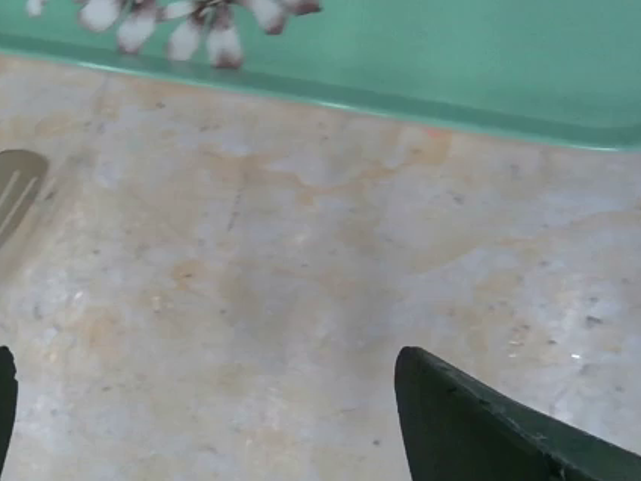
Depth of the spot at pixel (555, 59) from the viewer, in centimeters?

25.6

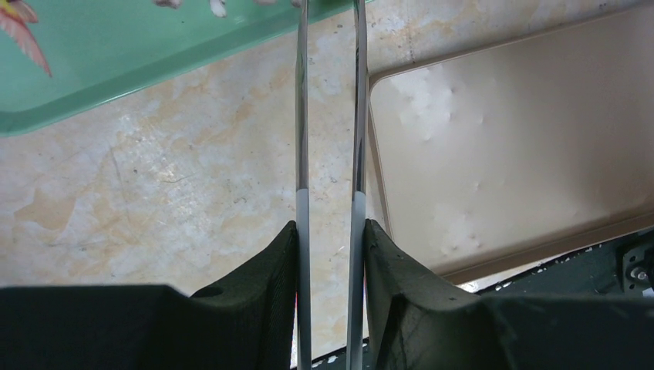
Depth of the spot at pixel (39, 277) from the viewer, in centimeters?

25.1

